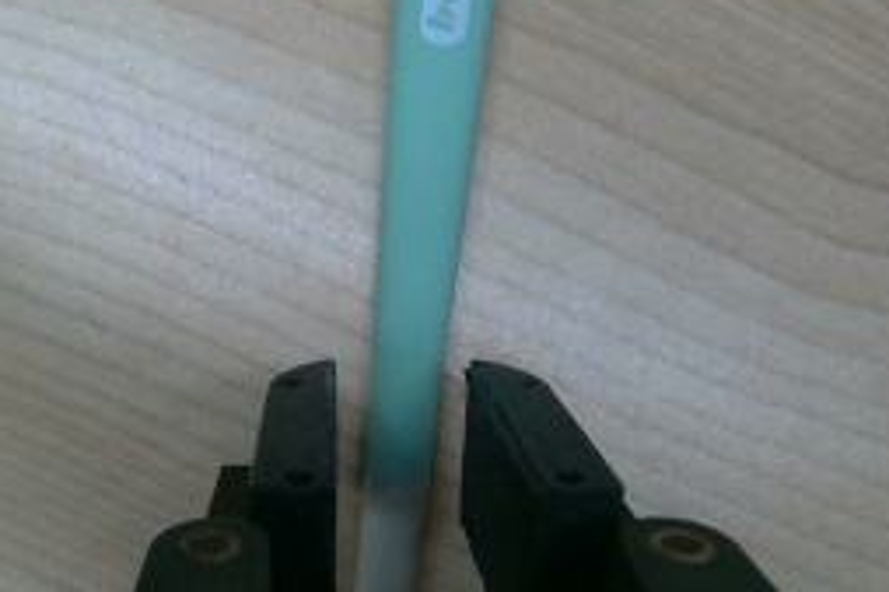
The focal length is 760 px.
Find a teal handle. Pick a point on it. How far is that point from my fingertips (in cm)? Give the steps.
Where the fingertips would meet: pixel (398, 418), depth ≈ 11.2 cm
Teal handle: pixel (418, 218), depth ≈ 11.6 cm
Forward = object depth - fingertip depth = 11.6 - 11.2 = 0.4 cm
Right of the fingertips ≈ 0.3 cm
Down from the fingertips ≈ -3.0 cm
Straight-line distance = √(forward² + right² + down²) = √(0.4² + 0.3² + (-3.0)²) = 3.0 cm
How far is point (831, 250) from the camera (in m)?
0.119
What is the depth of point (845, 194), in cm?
11.9
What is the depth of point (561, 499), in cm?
7.2
